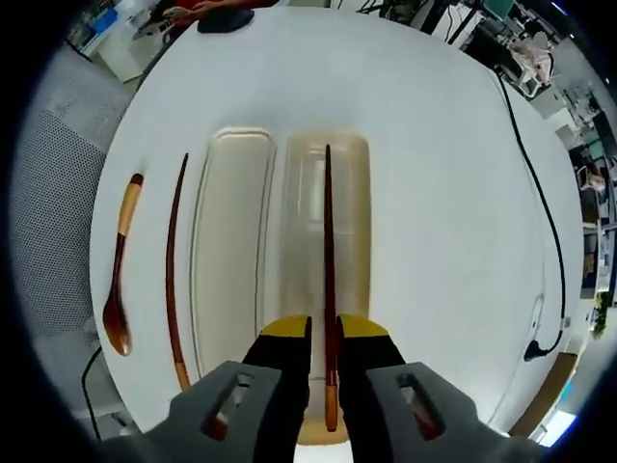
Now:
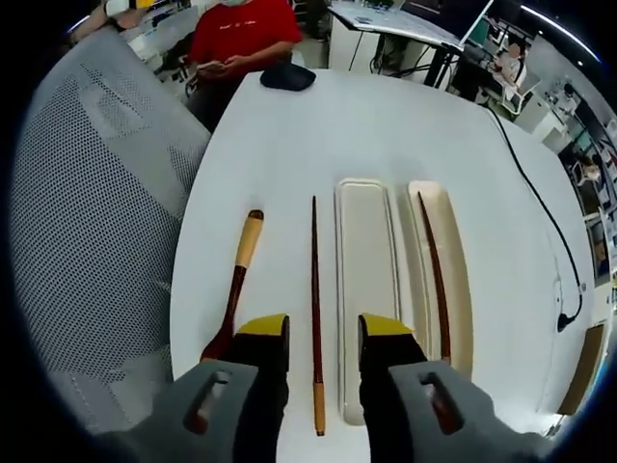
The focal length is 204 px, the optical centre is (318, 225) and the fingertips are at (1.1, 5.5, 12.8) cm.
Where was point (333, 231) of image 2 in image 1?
[195, 195]
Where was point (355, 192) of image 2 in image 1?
[233, 145]
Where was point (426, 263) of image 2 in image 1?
[313, 246]
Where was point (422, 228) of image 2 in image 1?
[320, 196]
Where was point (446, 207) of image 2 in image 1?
[362, 169]
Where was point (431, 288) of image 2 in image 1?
[315, 279]
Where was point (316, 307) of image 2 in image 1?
[170, 283]
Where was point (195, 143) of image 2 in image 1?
[118, 107]
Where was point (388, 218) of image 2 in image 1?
[268, 180]
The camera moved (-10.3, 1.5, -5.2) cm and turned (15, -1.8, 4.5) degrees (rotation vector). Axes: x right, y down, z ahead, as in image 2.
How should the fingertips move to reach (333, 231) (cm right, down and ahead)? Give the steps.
Match in image 1: (195, 195)
Lens distortion: too large to triangulate
Estimated depth ≈ 18.9 cm
Right of the camera = (x − centre x) × depth / focal length = (333 − 318) × 18.9 / 204 = 1.4 cm
Down from the camera = (y − centre y) × depth / focal length = (231 − 225) × 18.9 / 204 = 0.6 cm
Offset = (right, down, depth) − fingertips = (1.4, 0.6, 18.9) − (1.1, 5.5, 12.8) = (0.3, -4.9, 6.1) cm
Is that point where the fingertips would close? no
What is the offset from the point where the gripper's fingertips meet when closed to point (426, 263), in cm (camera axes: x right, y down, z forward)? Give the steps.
Match in image 1: (313, 246)
Lens distortion: too large to triangulate
Estimated depth ≈ 17.1 cm
Right of the camera ≈ 10.2 cm
Down from the camera ≈ 3.6 cm
Offset = (right, down, depth) − fingertips = (10.2, 3.6, 17.1) − (1.1, 5.5, 12.8) = (9.1, -1.9, 4.3) cm
Is that point where the fingertips would close? no
